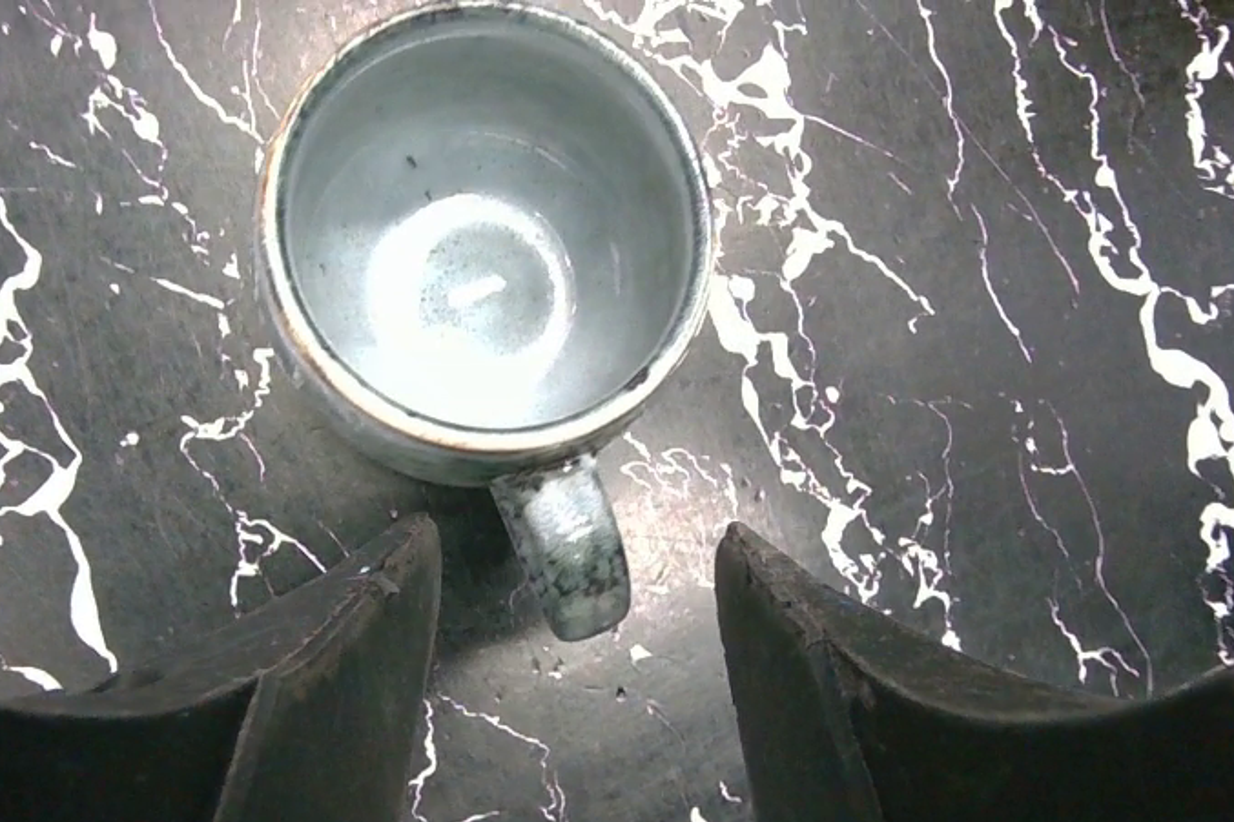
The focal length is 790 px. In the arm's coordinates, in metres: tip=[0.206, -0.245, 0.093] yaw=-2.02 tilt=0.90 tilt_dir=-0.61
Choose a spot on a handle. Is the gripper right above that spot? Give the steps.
Handle: at (555, 509)
Where the gripper would land: (574, 538)
Error right in the picture ~ -0.004 m
Error up in the picture ~ 0.006 m
Picture right, in the arm's axes = (cos(yaw), sin(yaw)) = (cos(-2.02), sin(-2.02)) = (-0.434, -0.901)
Picture up, in the arm's axes = (-sin(yaw), cos(yaw)) = (0.901, -0.434)
Move = error right * picture right + error up * picture up = -0.004 * (-0.434, -0.901) + 0.006 * (0.901, -0.434) = (0.007, 0.001) m
Goal = tip + move = (0.206, -0.245) + (0.007, 0.001) = (0.213, -0.244) m
Distance to move = sqrt(0.007**2 + 0.001**2) = 0.007 m
Lined up (within 0.02 m)? 0.007 < 0.02, so yes
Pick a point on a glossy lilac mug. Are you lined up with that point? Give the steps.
Glossy lilac mug: at (485, 236)
Where the gripper would land: (574, 538)
Error right in the picture ~ -0.015 m
Error up in the picture ~ 0.065 m
Picture right, in the arm's axes = (cos(yaw), sin(yaw)) = (cos(-2.02), sin(-2.02)) = (-0.434, -0.901)
Picture up, in the arm's axes = (-sin(yaw), cos(yaw)) = (0.901, -0.434)
Move = error right * picture right + error up * picture up = -0.015 * (-0.434, -0.901) + 0.065 * (0.901, -0.434) = (0.065, -0.015) m
Goal = tip + move = (0.206, -0.245) + (0.065, -0.015) = (0.271, -0.260) m
Distance to move = sqrt(0.065**2 + (-0.015)**2) = 0.067 m
Lined up (within 0.02 m)? 0.067 >= 0.02, so no
